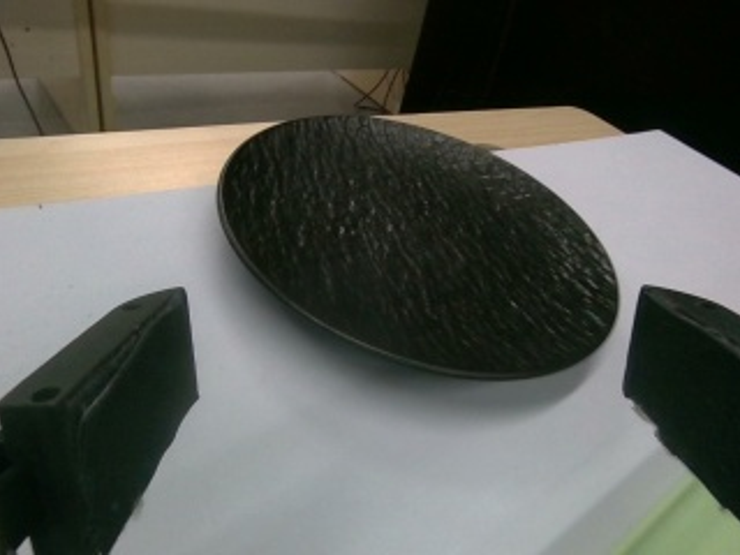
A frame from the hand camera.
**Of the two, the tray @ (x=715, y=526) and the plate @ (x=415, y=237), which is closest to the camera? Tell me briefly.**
Pretty sure it's the tray.

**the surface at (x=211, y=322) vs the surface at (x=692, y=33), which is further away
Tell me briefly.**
I think the surface at (x=692, y=33).

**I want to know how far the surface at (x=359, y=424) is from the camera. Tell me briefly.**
I'd estimate 18.4 centimetres.

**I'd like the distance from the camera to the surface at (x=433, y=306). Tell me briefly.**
It's roughly 22.8 centimetres from the lens.

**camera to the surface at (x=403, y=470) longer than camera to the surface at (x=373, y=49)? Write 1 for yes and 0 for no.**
0

